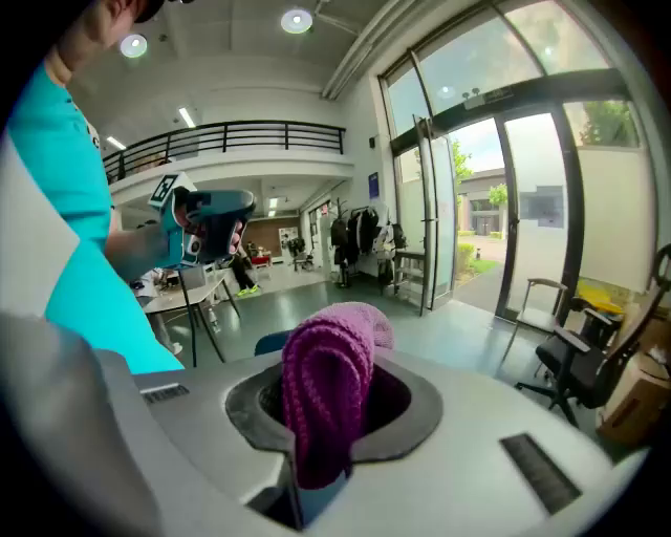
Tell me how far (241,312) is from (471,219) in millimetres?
3852

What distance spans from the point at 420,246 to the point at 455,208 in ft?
2.671

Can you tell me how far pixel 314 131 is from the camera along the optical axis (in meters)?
2.972

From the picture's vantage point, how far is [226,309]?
2622 mm

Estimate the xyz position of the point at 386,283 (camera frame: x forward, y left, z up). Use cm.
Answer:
(268.2, -86.5, -31.9)

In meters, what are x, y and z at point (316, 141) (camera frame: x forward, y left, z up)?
(3.061, 0.484, 2.872)

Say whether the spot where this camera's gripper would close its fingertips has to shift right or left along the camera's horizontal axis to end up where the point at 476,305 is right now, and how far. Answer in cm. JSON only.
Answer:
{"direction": "right", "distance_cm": 195.3}

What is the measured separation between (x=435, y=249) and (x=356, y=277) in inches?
88.01

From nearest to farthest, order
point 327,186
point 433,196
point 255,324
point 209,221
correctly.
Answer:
point 209,221
point 433,196
point 255,324
point 327,186

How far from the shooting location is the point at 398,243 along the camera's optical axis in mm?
2377

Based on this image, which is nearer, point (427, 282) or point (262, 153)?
point (427, 282)

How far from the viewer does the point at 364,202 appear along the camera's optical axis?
10.336 ft

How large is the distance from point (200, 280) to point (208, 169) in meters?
2.324

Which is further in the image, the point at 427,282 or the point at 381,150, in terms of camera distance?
the point at 381,150

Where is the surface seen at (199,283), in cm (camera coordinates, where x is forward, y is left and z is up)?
(134.7, 144.9, -19.2)

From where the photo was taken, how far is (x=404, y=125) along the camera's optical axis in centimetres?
215.2

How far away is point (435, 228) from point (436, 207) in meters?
0.238

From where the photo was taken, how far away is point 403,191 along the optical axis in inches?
101.49

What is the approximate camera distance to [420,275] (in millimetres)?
2179

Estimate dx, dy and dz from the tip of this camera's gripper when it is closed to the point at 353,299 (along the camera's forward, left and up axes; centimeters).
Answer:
(252.8, -29.2, -52.5)

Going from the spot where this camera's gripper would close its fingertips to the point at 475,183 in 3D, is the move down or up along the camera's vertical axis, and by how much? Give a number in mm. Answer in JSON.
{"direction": "up", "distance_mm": 1113}

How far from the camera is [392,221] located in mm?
2745

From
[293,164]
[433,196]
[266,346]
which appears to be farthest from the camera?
[293,164]

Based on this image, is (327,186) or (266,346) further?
(327,186)

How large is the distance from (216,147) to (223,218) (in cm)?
382.4

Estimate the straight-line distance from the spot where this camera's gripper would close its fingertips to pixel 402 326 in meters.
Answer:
1.921

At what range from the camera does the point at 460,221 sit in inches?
71.53
